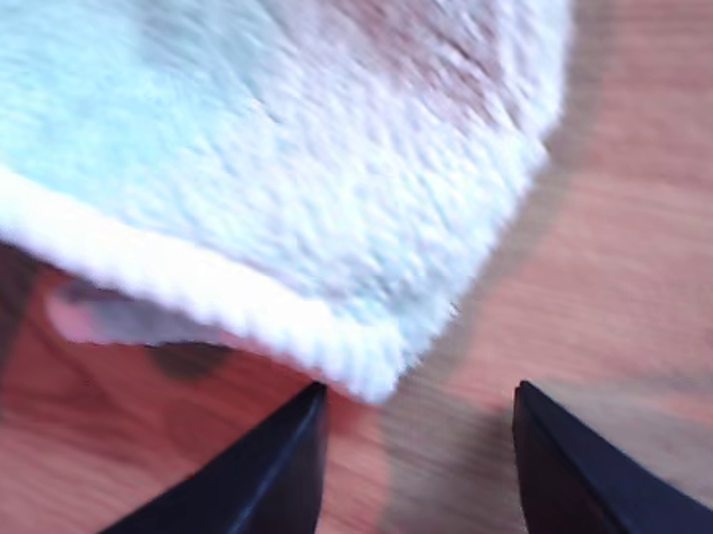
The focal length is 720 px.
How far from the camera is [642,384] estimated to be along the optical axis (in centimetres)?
12.6

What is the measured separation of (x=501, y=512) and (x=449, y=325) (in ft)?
0.12

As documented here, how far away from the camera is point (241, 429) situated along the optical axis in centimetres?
16.3

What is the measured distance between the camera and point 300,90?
15.1cm

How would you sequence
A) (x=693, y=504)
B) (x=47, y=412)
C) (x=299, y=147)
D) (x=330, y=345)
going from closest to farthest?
(x=693, y=504) → (x=330, y=345) → (x=299, y=147) → (x=47, y=412)

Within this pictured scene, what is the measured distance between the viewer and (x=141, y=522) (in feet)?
0.28

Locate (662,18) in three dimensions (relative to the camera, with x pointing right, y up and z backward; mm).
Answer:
(60, 49, -138)

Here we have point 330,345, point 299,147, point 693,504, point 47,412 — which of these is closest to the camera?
point 693,504

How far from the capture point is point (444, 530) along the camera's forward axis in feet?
0.45

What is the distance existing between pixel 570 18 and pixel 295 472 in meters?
0.11

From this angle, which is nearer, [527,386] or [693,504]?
[693,504]

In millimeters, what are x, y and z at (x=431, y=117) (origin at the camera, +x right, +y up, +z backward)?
(15, 30, -141)

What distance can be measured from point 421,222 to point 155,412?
0.269 feet

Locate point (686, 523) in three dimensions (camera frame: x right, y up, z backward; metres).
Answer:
(0.038, -0.030, -0.082)

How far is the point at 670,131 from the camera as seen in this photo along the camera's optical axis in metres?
0.13

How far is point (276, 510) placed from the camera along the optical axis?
0.10 m

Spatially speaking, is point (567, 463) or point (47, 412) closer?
point (567, 463)

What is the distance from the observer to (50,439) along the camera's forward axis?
18.7 cm

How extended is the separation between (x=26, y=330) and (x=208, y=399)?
0.206ft

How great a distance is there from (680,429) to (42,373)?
0.505 ft

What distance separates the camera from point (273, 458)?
101mm

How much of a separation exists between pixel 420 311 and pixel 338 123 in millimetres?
42

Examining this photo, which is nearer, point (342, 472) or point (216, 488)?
point (216, 488)
